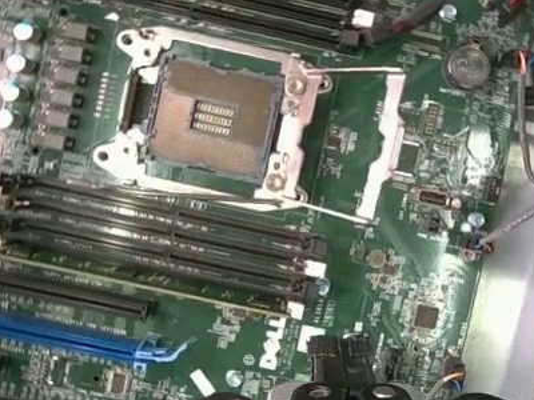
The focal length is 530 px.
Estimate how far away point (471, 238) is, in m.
0.250
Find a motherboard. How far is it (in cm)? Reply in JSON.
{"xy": [171, 175], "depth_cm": 25.1}
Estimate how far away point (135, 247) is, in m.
0.248
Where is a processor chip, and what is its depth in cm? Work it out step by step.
Location: (212, 122)
Endpoints: (153, 107), (273, 131)
Size in pixels = sqrt((273 - 153)^2 + (131 - 107)^2) = 122 px
Physical size: about 5.8 cm
Depth = focal length * physical size / size in pixels = 530 * 5.8 / 122 = 25.2 cm
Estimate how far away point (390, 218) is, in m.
0.257
